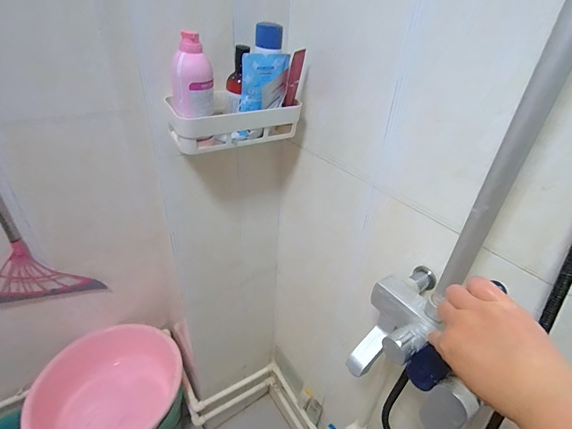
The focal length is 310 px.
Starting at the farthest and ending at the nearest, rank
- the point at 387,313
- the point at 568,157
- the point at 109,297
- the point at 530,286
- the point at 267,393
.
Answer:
the point at 267,393, the point at 109,297, the point at 387,313, the point at 530,286, the point at 568,157

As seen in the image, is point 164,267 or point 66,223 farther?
point 164,267

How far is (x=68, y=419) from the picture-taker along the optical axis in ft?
3.495

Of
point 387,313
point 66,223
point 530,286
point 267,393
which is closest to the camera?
point 530,286

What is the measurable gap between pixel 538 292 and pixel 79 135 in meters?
1.089

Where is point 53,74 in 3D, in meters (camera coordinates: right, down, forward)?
(-0.689, -0.417, 0.912)

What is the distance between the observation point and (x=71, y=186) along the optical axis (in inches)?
36.13

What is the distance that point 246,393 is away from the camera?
1.322 m

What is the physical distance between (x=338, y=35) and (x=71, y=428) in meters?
1.434

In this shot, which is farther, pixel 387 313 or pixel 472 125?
pixel 387 313

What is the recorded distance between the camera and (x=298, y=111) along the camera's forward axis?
63.9 centimetres

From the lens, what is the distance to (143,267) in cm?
118.7

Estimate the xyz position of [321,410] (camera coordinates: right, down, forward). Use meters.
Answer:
(0.126, 0.688, 1.078)

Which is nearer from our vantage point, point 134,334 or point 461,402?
point 461,402

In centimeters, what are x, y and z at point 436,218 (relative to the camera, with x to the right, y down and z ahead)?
(24.6, 0.7, 50.1)

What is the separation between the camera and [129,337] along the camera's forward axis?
4.109 ft

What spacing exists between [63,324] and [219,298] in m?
0.618

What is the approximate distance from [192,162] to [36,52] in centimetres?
61.7

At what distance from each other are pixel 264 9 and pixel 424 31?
35.9 centimetres

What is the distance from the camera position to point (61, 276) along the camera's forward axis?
102.4cm

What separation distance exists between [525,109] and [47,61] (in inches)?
45.55

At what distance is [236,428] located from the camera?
1394 mm

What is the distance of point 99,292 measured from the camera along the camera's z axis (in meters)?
1.144
